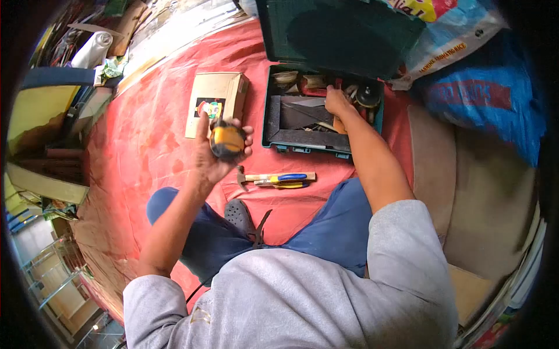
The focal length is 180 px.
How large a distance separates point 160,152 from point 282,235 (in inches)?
27.57

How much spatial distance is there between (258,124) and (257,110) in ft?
0.17

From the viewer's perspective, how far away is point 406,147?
1.911 ft

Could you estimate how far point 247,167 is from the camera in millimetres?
704

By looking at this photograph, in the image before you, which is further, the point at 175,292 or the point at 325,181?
the point at 325,181

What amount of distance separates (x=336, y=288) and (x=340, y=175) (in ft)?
1.61

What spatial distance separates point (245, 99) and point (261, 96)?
0.06 m

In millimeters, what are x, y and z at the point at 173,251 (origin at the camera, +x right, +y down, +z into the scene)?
(-221, 157, 305)

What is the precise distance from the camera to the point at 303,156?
0.65m

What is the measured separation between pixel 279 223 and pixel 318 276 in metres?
0.49

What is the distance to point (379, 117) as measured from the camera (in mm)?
539

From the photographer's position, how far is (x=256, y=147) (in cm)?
67.1

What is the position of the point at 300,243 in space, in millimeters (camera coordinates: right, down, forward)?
(57, 173, 441)

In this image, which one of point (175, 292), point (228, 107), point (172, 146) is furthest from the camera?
point (172, 146)

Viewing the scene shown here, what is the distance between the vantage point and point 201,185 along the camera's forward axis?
13.37 inches

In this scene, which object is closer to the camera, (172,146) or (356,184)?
(356,184)

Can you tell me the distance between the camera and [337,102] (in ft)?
1.48

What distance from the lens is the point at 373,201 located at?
26.8cm

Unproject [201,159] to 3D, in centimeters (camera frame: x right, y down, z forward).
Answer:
(-14.9, -3.3, 32.2)

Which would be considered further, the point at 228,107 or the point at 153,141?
the point at 153,141

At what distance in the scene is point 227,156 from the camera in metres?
0.36

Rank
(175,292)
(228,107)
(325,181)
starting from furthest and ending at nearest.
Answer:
(325,181)
(228,107)
(175,292)

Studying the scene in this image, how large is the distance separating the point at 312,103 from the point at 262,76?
0.22 m
